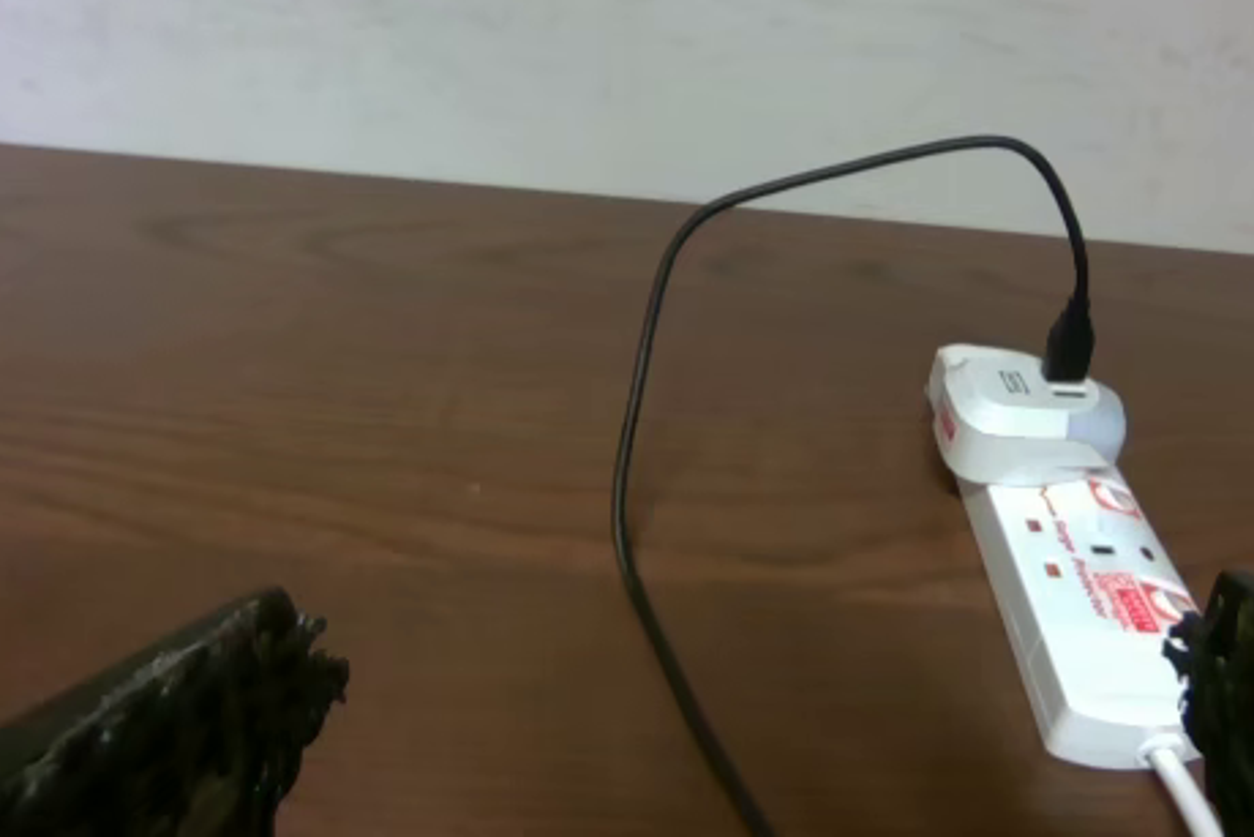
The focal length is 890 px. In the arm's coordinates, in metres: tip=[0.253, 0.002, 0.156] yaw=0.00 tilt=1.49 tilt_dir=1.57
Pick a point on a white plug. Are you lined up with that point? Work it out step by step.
White plug: at (1029, 432)
Where the gripper would land, going straight down: below the picture
Error right in the picture ≈ 0.119 m
Error up in the picture ≈ 0.214 m
Picture right, in the arm's axes = (cos(yaw), sin(yaw)) = (cos(0.00), sin(0.00)) = (1.000, 0.000)
Picture up, in the arm's axes = (-sin(yaw), cos(yaw)) = (0.000, 1.000)
Move = error right * picture right + error up * picture up = 0.119 * (1.000, 0.000) + 0.214 * (0.000, 1.000) = (0.119, 0.214) m
Goal = tip + move = (0.253, 0.002) + (0.119, 0.214) = (0.372, 0.216) m
Length of the move = sqrt(0.119^2 + 0.214^2) = 0.245 m
Lined up (within 0.02 m)? 0.245 >= 0.02, so no
